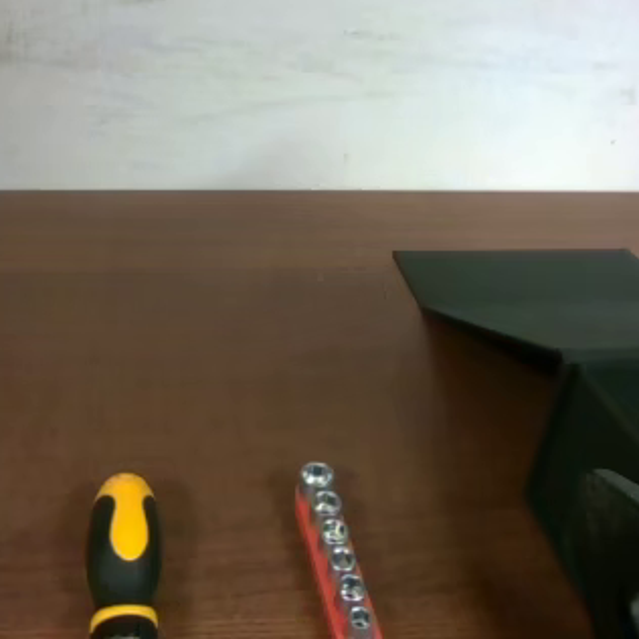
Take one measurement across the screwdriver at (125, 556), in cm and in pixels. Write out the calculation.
Real size ≈ 2.8 cm
Endpoints: (87, 556), (160, 556)
Size in the image = 160 − 87 = 73 px
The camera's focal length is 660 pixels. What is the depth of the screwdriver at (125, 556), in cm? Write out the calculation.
Depth = focal length × real size / size in the image = 660 × 2.8 / 73 = 25.3 cm
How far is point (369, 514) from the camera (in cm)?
30.5
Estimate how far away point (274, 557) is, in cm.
28.3
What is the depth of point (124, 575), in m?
0.241
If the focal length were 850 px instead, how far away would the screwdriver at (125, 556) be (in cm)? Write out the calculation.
Depth = focal length × real size / size in the image = 850 × 2.8 / 73 = 32.6 cm
